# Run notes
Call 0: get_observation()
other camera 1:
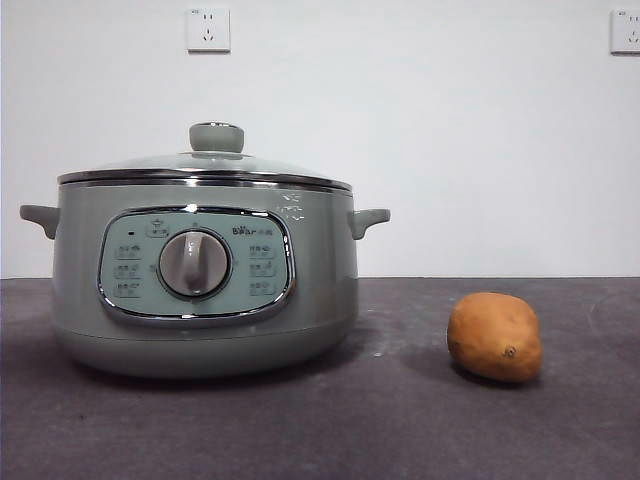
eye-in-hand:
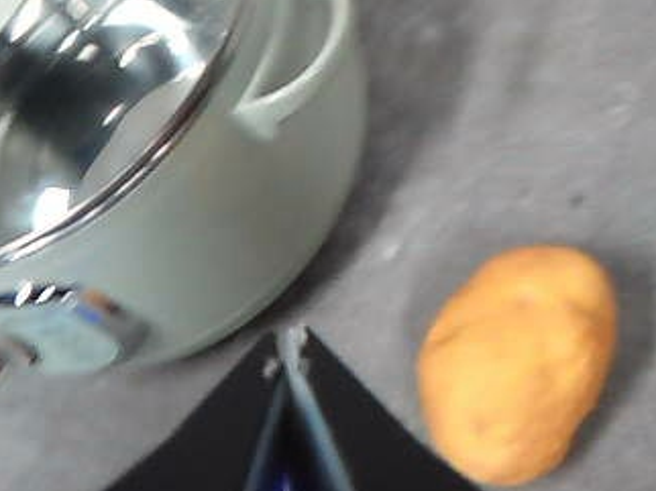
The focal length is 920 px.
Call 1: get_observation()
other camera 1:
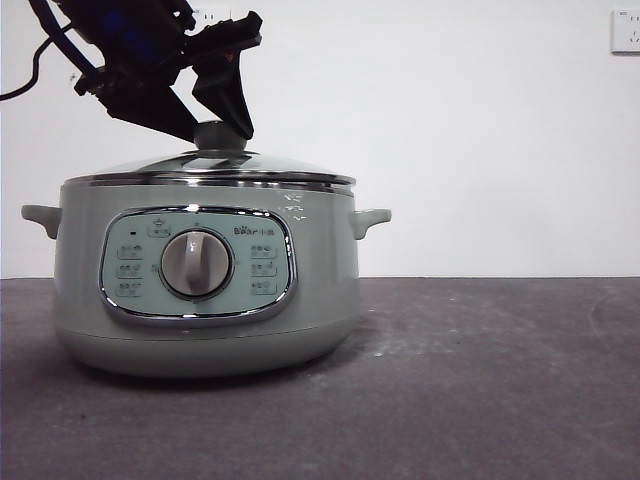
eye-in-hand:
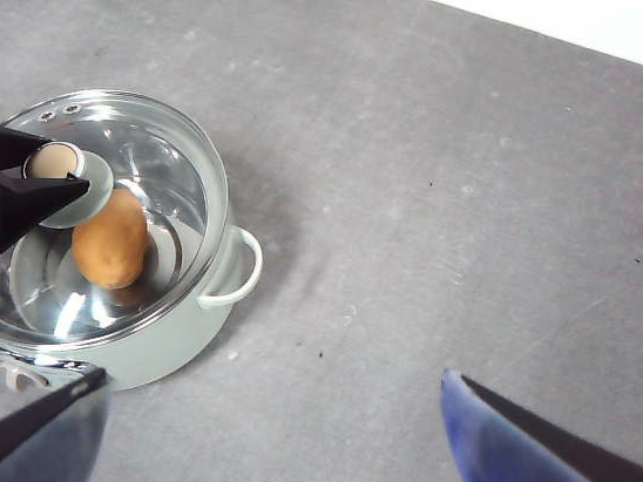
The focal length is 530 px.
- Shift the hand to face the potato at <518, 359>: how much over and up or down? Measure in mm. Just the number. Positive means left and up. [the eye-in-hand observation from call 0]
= -82, -106
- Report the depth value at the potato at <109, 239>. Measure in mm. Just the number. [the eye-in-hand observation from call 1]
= 450
